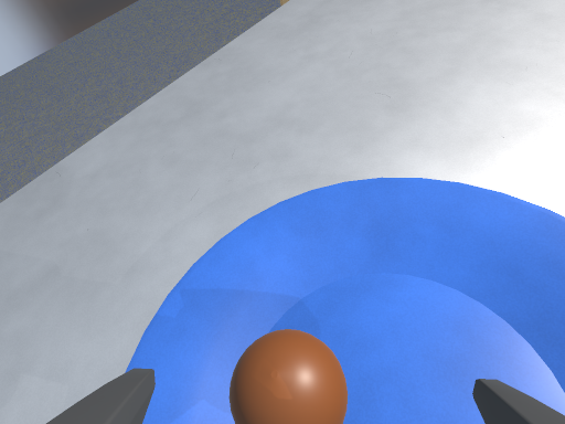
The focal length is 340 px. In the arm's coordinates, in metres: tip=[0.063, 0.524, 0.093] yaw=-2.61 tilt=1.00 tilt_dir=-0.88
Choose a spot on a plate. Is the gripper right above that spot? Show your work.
Plate: at (376, 299)
Spot straight below the gripper: (318, 389)
Offset right in the picture ≈ 0.022 m
Offset up in the picture ≈ 0.044 m
Picture right, in the arm's axes = (cos(yaw), sin(yaw)) = (cos(-2.61), sin(-2.61)) = (-0.862, -0.507)
Picture up, in the arm's axes = (-sin(yaw), cos(yaw)) = (0.507, -0.862)
Move = offset right × picture right + offset up × picture up = 0.022 × (-0.862, -0.507) + 0.044 × (0.507, -0.862) = (0.003, -0.049) m
New position = tip + move = (0.063, 0.524) + (0.003, -0.049) = (0.066, 0.475) m
Length of the move = √(0.003² + (-0.049)²) = 0.049 m
Lined up (within 0.02 m)? 0.049 ≥ 0.02, so no
